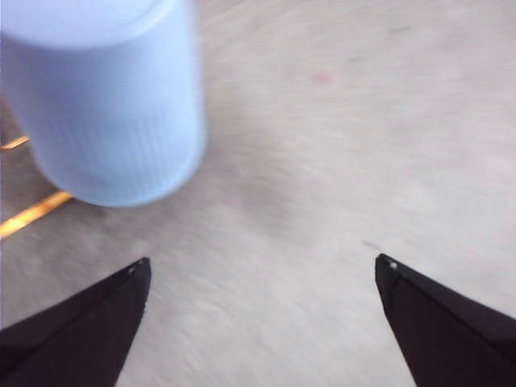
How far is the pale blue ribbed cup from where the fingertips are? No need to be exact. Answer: 0.08 m
